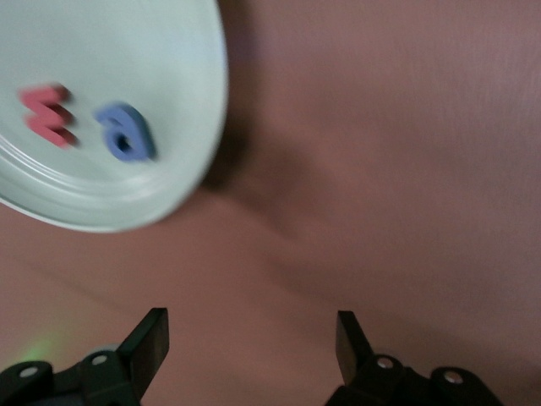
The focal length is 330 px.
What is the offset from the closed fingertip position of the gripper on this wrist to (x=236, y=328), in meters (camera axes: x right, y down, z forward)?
(-0.020, 0.039, 0.106)

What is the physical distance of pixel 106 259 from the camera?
0.837ft

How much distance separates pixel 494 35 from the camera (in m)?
0.14

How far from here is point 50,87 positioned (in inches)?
6.98

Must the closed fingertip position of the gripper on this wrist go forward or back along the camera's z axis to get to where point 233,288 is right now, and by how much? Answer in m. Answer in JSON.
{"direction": "forward", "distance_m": 0.082}

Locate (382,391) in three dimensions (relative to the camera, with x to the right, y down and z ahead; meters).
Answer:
(0.031, 0.053, 0.093)

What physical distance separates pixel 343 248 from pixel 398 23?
12.7 centimetres

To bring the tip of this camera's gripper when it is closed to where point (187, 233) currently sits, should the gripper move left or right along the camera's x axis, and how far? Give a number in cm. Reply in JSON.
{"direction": "left", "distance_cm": 4.9}

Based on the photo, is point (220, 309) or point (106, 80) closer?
point (106, 80)

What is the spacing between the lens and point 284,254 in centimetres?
22.1

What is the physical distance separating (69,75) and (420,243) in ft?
0.73

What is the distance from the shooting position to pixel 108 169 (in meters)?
0.20

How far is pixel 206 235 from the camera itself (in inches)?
8.82

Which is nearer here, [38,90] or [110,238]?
[38,90]

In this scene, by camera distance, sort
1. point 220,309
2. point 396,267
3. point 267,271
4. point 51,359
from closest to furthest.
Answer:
point 396,267 < point 267,271 < point 220,309 < point 51,359

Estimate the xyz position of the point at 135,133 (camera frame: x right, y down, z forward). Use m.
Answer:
(-0.076, -0.040, 0.180)

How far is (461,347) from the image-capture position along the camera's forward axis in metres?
0.24

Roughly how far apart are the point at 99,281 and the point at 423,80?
0.898 feet

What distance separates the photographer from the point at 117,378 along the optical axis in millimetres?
94

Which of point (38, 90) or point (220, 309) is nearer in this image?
point (38, 90)

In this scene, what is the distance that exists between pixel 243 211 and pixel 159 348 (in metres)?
0.09

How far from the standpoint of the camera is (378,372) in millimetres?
103

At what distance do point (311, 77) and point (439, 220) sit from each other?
108 mm

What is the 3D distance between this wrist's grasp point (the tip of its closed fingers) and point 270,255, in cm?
6.7

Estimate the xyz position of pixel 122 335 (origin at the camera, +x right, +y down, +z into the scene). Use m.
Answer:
(-0.141, 0.121, 0.305)

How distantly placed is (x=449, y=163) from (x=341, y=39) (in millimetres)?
84

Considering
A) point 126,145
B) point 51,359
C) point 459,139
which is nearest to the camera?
point 459,139
